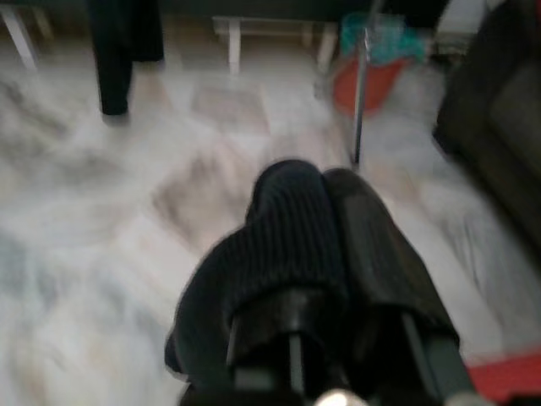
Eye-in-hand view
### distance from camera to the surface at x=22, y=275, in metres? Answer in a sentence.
I'd say 0.746 meters.

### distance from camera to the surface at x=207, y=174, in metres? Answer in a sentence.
I'd say 0.989 meters.

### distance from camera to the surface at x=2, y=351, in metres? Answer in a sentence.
I'd say 0.646 meters.

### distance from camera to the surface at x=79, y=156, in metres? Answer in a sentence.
I'd say 0.967 meters.

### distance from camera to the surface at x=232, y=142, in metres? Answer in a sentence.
I'd say 1.092 meters.

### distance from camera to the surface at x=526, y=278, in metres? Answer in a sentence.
I'd say 0.913 meters.

